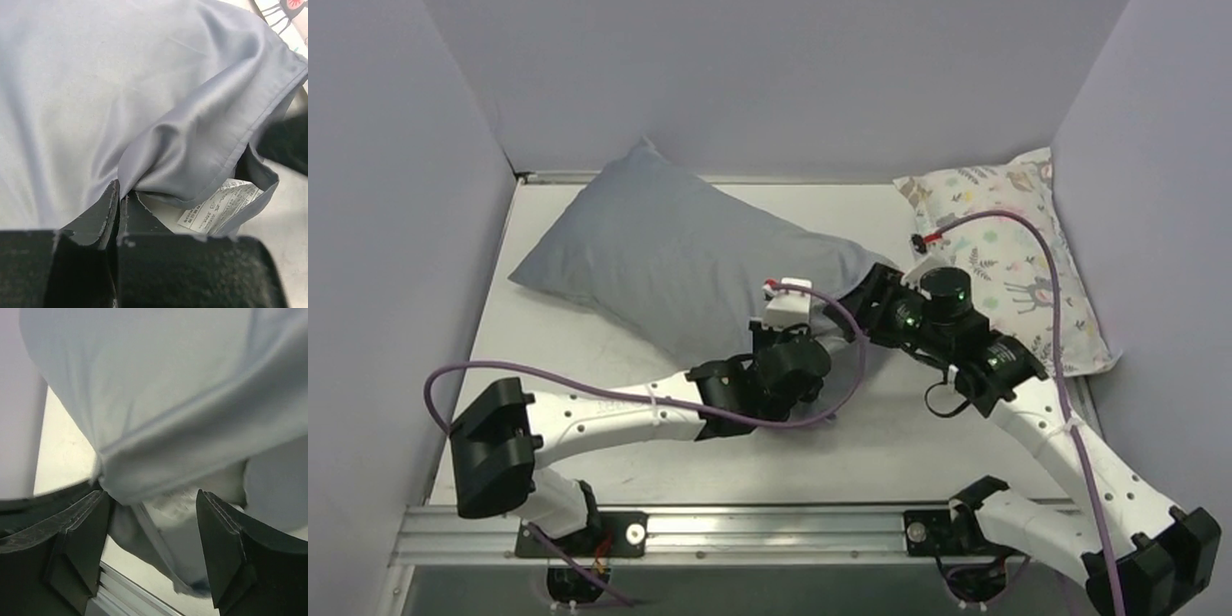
how far away is the spot at (120,208) from the camera in this shot

0.101 m.

Length of the straight line joining the spot at (120,208) and the spot at (33,128)?

0.266 m.

From the camera, how far is the spot at (109,273)?

0.051 m.

What is the distance between the spot at (246,248) and the spot at (306,151), measured point to point?

0.067 m.

i need the depth for the spot at (33,128)

0.318 m.

Which object, the spot at (246,248) or the spot at (15,182), has more distance to the camera?

The spot at (15,182).

